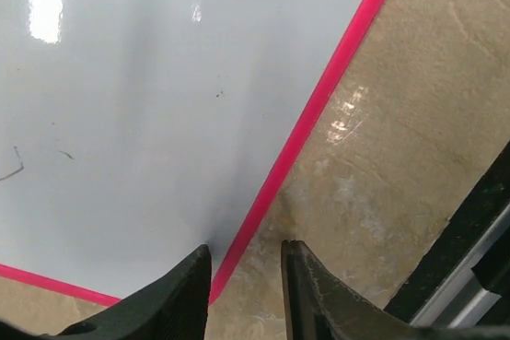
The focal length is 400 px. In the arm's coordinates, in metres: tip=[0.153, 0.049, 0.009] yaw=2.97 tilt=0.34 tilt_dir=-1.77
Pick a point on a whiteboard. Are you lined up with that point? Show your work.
Whiteboard: pixel (96, 84)
Going straight down, the gripper lands at: (253, 237)
Error right in the picture ≈ -0.048 m
Error up in the picture ≈ 0.061 m
Picture right, in the arm's axes = (cos(yaw), sin(yaw)) = (cos(2.97), sin(2.97)) = (-0.985, 0.171)
Picture up, in the arm's axes = (-sin(yaw), cos(yaw)) = (-0.171, -0.985)
Move = error right · picture right + error up · picture up = -0.048 · (-0.985, 0.171) + 0.061 · (-0.171, -0.985) = (0.037, -0.068) m
New position = tip + move = (0.153, 0.049) + (0.037, -0.068) = (0.190, -0.019) m
Distance to move = √(0.037² + (-0.068)²) = 0.077 m
Lined up (within 0.02 m)? 0.077 ≥ 0.02, so no
